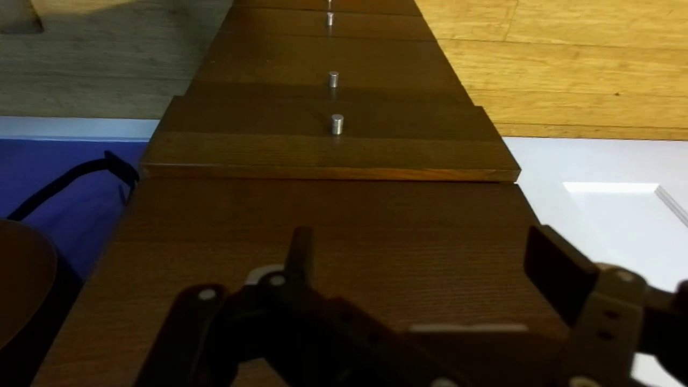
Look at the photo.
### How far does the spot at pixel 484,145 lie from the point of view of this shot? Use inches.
~15.9 in

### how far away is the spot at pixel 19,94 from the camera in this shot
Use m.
~1.101 m

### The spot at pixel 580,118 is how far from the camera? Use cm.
~124.1 cm

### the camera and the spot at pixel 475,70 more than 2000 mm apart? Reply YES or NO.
NO

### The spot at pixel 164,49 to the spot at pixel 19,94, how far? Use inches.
~17.6 in

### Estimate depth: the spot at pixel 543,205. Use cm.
~102.9 cm

